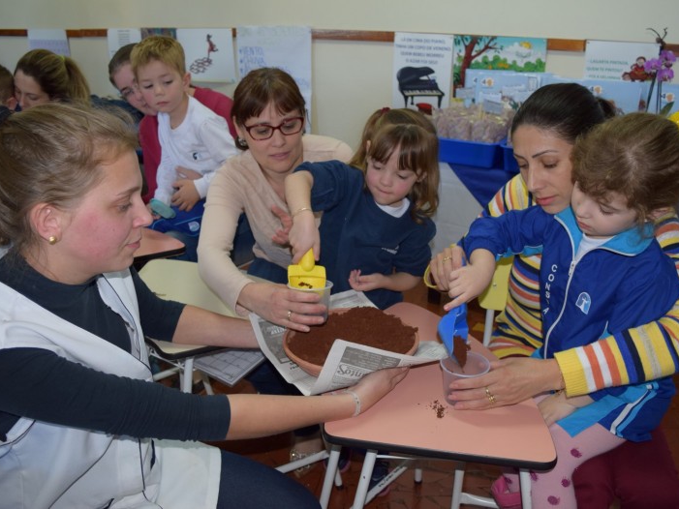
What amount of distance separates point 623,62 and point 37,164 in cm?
306

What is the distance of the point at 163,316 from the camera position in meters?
1.50

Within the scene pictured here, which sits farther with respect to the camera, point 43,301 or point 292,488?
point 292,488

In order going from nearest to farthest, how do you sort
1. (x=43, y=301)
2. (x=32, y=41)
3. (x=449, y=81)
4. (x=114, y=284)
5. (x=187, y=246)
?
(x=43, y=301), (x=114, y=284), (x=187, y=246), (x=449, y=81), (x=32, y=41)

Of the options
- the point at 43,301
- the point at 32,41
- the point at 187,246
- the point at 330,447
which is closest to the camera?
the point at 43,301

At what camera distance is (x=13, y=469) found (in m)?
1.07

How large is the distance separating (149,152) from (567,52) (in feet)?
8.17

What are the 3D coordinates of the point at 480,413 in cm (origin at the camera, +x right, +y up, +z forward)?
(31, -35, 120)

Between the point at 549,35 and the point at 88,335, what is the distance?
3074 millimetres

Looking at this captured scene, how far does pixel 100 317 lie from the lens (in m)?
1.22

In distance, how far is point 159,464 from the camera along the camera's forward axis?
128 centimetres

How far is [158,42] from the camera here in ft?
10.0

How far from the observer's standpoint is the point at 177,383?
261cm

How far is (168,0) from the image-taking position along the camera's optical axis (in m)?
4.32

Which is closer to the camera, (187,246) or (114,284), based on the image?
(114,284)

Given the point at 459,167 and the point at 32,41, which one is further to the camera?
the point at 32,41

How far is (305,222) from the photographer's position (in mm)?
1544

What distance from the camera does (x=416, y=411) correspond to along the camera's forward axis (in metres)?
1.20

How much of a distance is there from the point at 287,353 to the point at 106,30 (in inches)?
176

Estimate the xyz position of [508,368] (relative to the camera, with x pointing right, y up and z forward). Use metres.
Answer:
(0.38, -0.26, 1.23)

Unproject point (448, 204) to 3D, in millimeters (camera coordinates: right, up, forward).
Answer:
(582, 265, 2909)

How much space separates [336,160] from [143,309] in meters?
0.86

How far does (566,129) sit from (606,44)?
2008 mm
